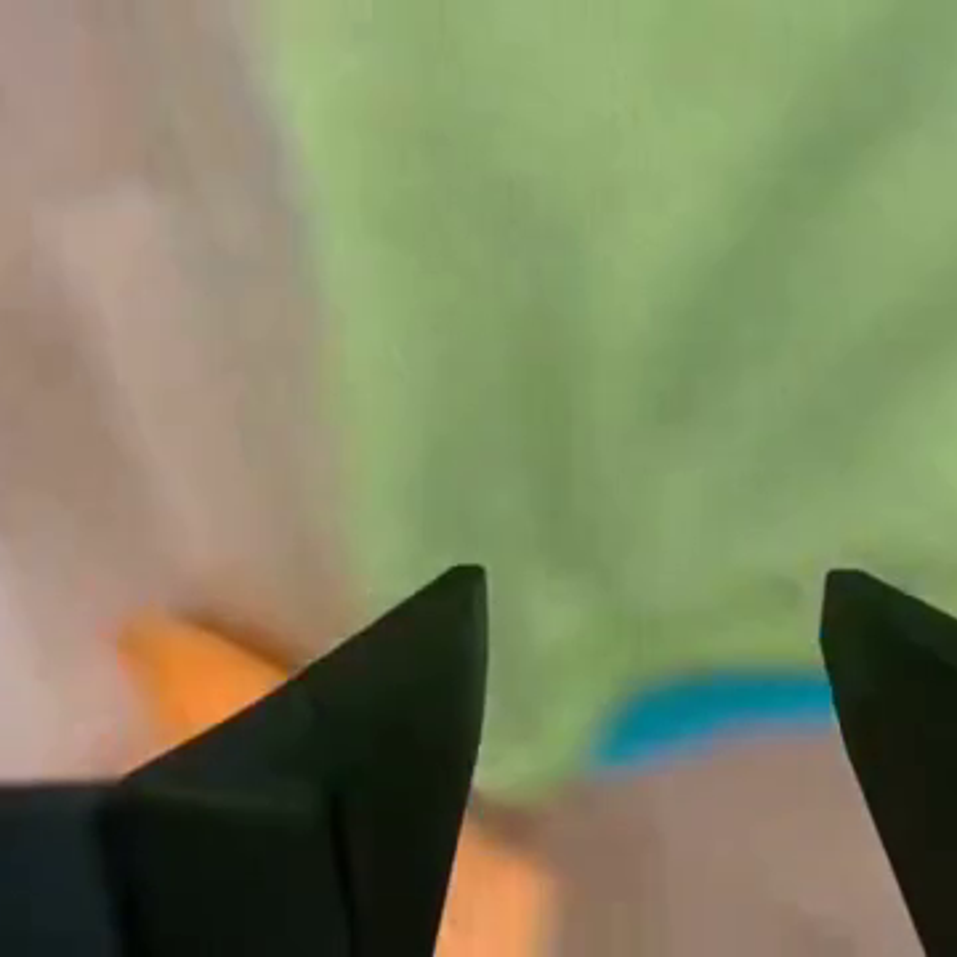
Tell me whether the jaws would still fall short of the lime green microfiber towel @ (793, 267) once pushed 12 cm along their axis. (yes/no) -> No
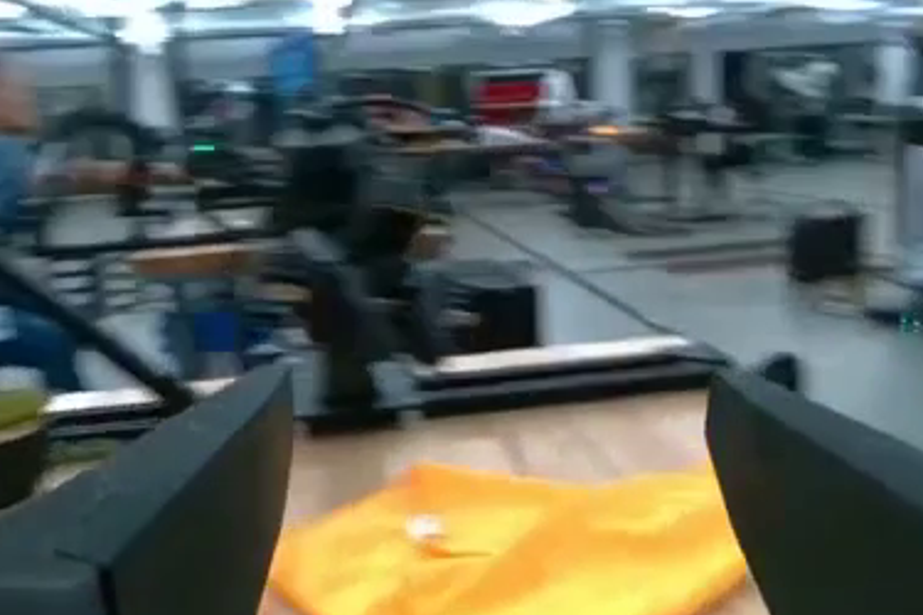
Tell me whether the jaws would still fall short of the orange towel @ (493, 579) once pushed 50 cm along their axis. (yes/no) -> No
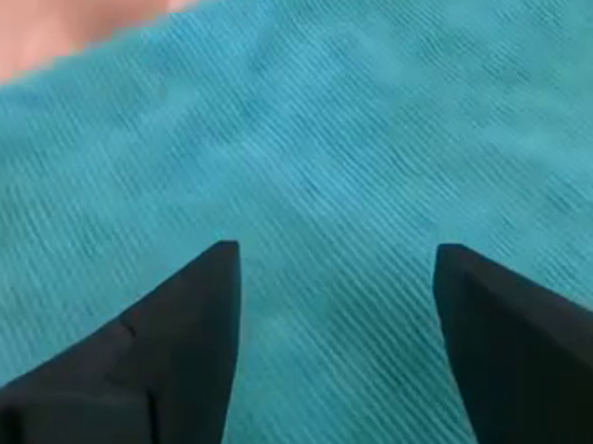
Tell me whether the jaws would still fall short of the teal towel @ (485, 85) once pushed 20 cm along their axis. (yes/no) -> No
